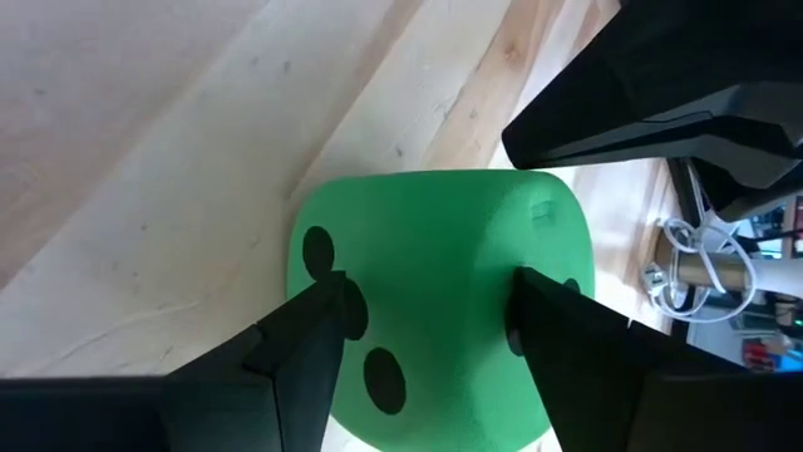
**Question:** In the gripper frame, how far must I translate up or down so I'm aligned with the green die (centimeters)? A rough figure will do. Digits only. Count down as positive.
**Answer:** -2

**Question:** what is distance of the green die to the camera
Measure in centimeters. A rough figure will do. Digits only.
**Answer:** 10

